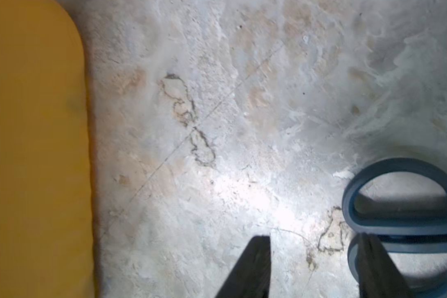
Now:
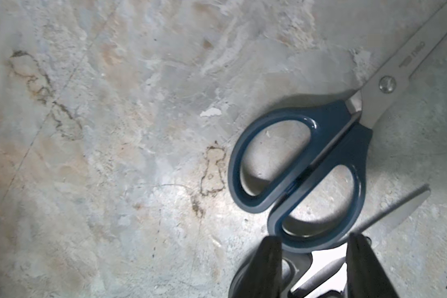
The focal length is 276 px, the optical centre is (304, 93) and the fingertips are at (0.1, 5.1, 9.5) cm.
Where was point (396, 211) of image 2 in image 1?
out of view
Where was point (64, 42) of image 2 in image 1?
[215, 75]
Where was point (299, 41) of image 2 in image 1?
out of view
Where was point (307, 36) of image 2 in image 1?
out of view
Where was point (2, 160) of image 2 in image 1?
[136, 166]
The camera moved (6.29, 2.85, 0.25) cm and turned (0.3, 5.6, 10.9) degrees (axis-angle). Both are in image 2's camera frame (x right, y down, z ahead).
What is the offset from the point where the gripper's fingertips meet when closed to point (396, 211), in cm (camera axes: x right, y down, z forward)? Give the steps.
In image 1: out of view, so can't triangulate
Depth by eye ~ 13.9 cm
Right of the camera ~ 4.6 cm
Down from the camera ~ 5.5 cm
From the fingertips = (right, down, depth) - fingertips = (4.6, 5.5, 13.9) - (0.1, 5.1, 9.5) = (4.5, 0.4, 4.4) cm
Between the fingers? no
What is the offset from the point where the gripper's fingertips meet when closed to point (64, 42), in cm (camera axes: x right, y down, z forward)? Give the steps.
In image 1: (215, 75)
Lens distortion: small
Corrected for the turn = (215, 75) rotated by (-0.3, -5.6, -10.9) degrees = (183, 96)
Disparity in x = 183 - 64 = 119 px
Pixels from centre = 183 - 304 = -121 px
Depth = (focal length * move right - pixels from centre * move ahead) / disparity = (276 * 6.29 - (-121) * 0.25) / 119 = (1736.04 - (-30.25)) / 119 = 1766.29 / 119 = 14.8 cm
Right of the camera ~ -13.0 cm
Down from the camera ~ -2.6 cm
From the fingertips = (right, down, depth) - fingertips = (-13.0, -2.6, 14.8) - (0.1, 5.1, 9.5) = (-13.1, -7.7, 5.3) cm
Between the fingers? no
